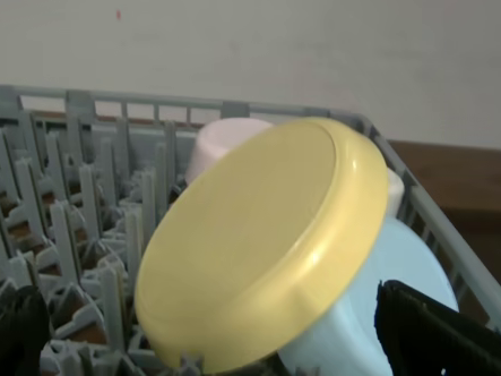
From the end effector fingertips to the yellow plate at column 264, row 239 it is 9.3cm.
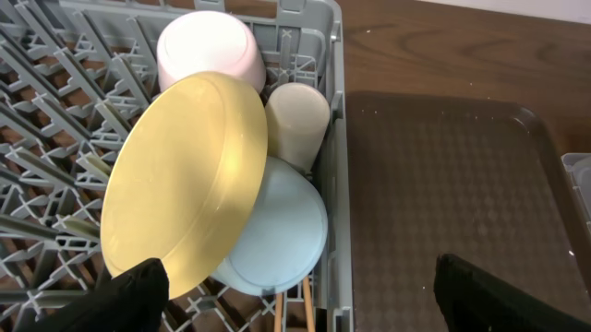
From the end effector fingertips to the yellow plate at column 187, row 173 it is 12.6cm.
